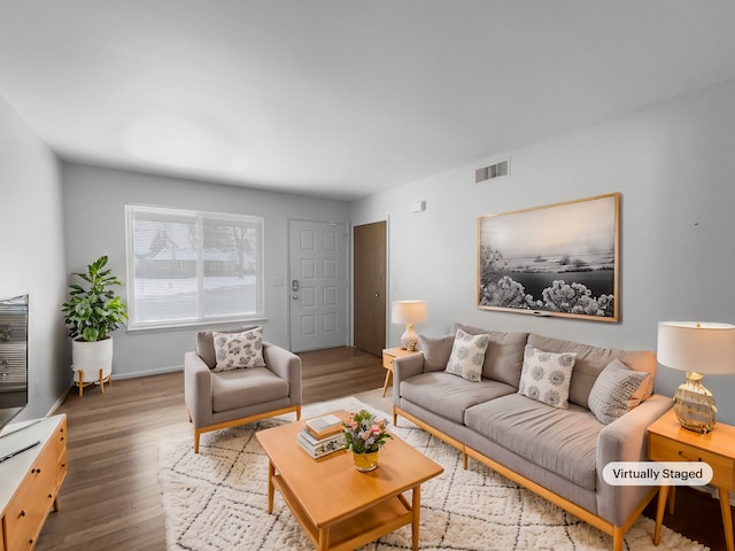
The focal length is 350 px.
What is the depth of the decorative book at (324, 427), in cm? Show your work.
Edges: (305, 429), (342, 420)
Physical span: about 22.7 cm
Apparent span = sqrt((342 - 305)^2 + (429 - 420)^2) = 38 px
Depth = focal length * physical span / apparent span = 350 * 22.7 / 38 = 209.1 cm
